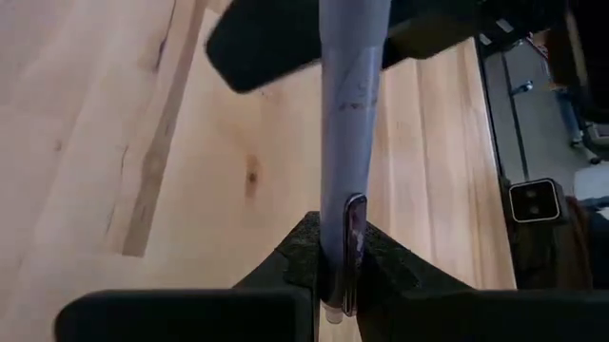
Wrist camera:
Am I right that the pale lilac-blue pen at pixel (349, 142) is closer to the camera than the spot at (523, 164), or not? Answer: yep
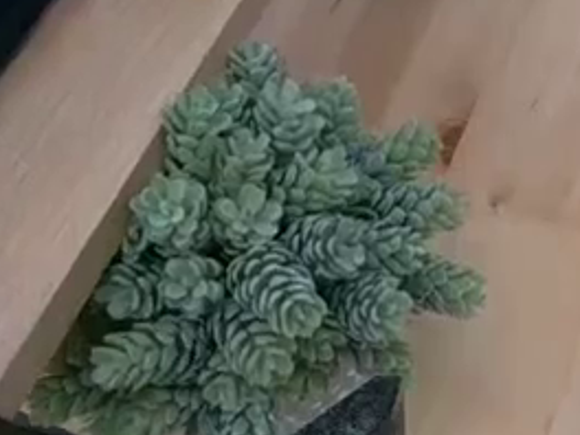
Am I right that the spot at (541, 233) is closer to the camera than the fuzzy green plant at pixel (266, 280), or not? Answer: nope
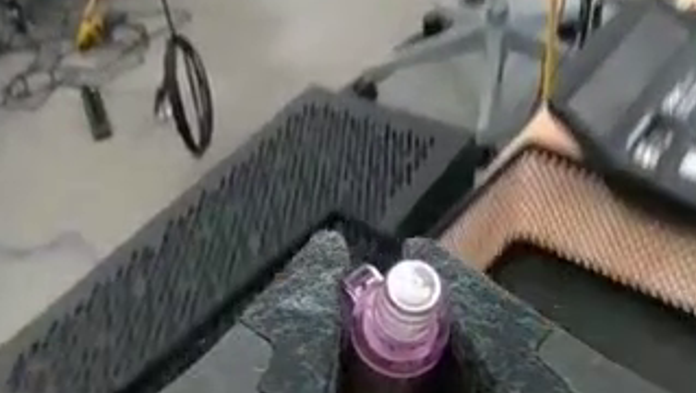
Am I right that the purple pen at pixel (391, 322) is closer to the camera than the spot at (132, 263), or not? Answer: yep
